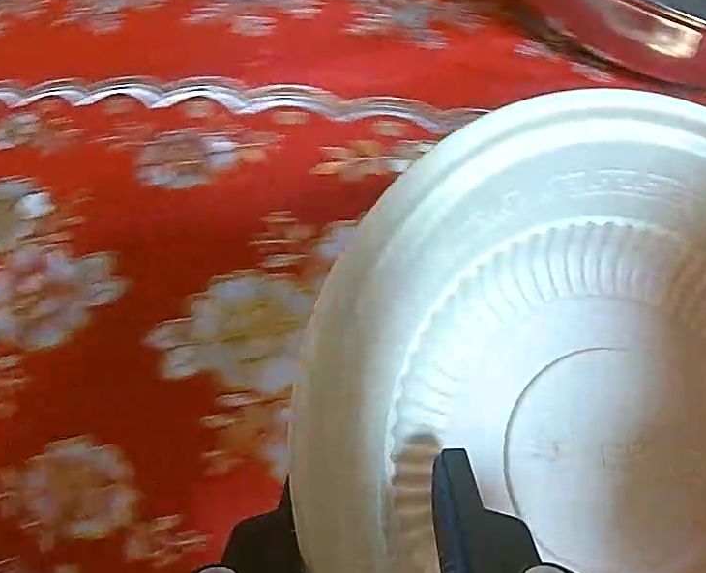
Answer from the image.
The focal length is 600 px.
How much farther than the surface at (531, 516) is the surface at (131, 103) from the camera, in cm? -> 18.2 cm more distance.
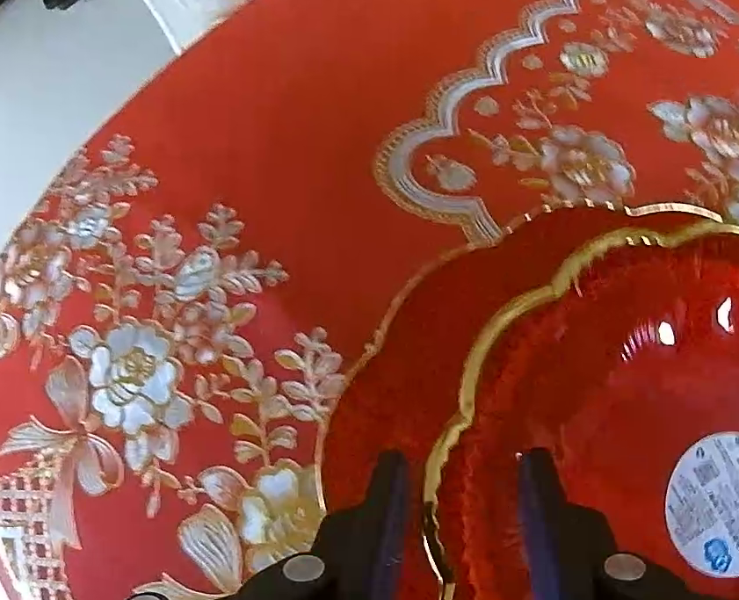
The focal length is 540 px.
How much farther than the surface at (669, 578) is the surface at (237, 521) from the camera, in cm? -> 12.7 cm more distance.
